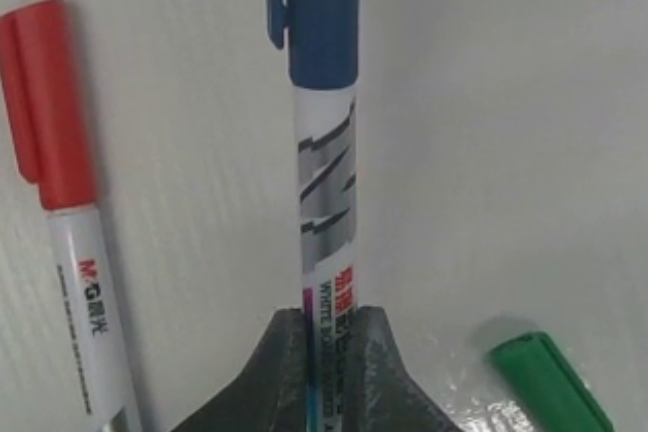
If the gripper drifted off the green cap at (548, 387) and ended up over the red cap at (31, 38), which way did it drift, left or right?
Left

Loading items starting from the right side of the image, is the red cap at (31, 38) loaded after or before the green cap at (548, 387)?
After

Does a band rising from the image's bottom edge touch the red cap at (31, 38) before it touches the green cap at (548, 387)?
No

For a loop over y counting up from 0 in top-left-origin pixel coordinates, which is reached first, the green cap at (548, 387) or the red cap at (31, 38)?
The red cap

